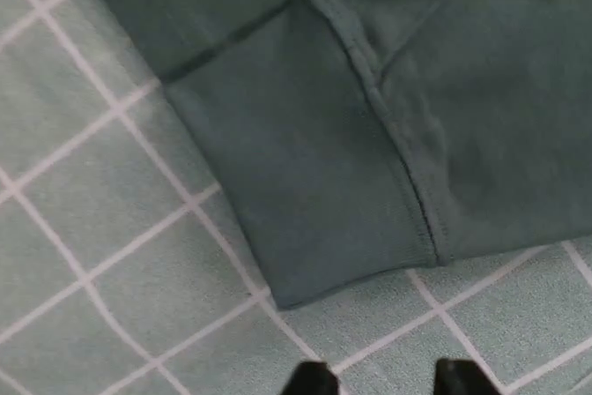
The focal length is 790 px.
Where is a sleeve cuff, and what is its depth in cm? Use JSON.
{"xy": [312, 182], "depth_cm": 24.8}
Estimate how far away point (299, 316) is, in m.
0.275
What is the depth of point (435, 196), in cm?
25.3
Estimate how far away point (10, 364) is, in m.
0.286
